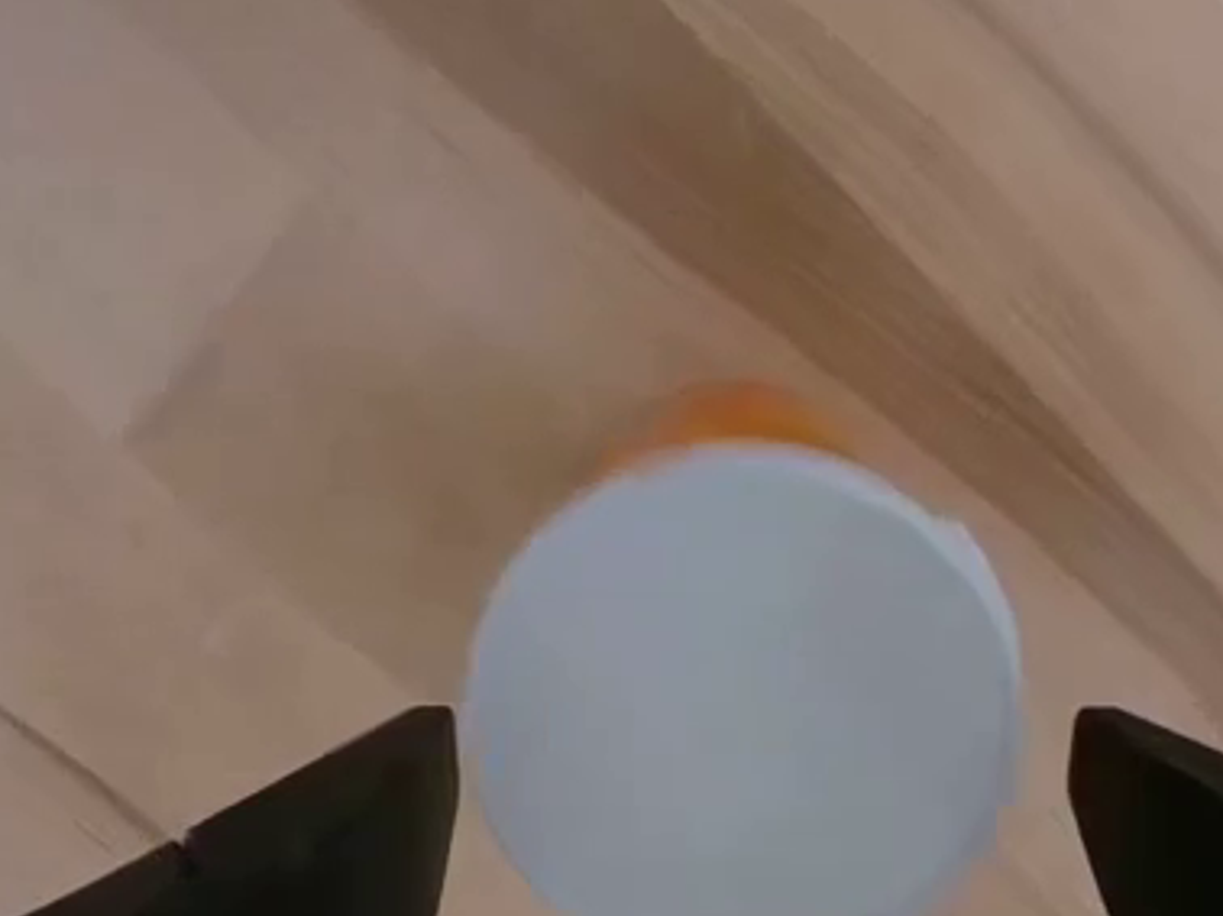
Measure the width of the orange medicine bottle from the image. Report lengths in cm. about 4.4 cm
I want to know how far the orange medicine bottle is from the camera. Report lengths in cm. about 8.2 cm
